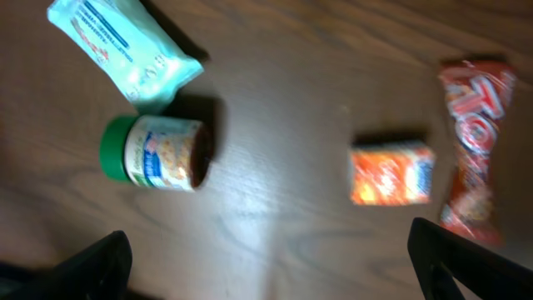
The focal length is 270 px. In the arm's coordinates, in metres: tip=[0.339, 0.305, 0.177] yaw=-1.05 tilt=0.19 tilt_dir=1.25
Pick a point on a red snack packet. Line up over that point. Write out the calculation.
Red snack packet: at (478, 80)
Spot straight below the gripper: (288, 130)
Gap right in the picture ~ 0.158 m
Gap up in the picture ~ 0.052 m
Picture right, in the arm's axes = (cos(yaw), sin(yaw)) = (cos(-1.05), sin(-1.05)) = (0.498, -0.867)
Picture up, in the arm's axes = (-sin(yaw), cos(yaw)) = (0.867, 0.498)
Move = gap right * picture right + gap up * picture up = 0.158 * (0.498, -0.867) + 0.052 * (0.867, 0.498) = (0.124, -0.111) m
Target = tip + move = (0.339, 0.305) + (0.124, -0.111) = (0.463, 0.194) m
Length of the move = sqrt(0.124**2 + (-0.111)**2) = 0.166 m
Lined up before moving (within 0.02 m)? 0.166 >= 0.02, so no
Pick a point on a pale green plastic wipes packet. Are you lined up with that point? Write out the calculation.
Pale green plastic wipes packet: at (112, 27)
Spot straight below the gripper: (288, 130)
Gap right in the picture ~ -0.155 m
Gap up in the picture ~ 0.094 m
Picture right, in the arm's axes = (cos(yaw), sin(yaw)) = (cos(-1.05), sin(-1.05)) = (0.498, -0.867)
Picture up, in the arm's axes = (-sin(yaw), cos(yaw)) = (0.867, 0.498)
Move = gap right * picture right + gap up * picture up = -0.155 * (0.498, -0.867) + 0.094 * (0.867, 0.498) = (0.004, 0.181) m
Target = tip + move = (0.339, 0.305) + (0.004, 0.181) = (0.343, 0.486) m
Length of the move = sqrt(0.004**2 + 0.181**2) = 0.181 m
Lined up (within 0.02 m)? 0.181 >= 0.02, so no
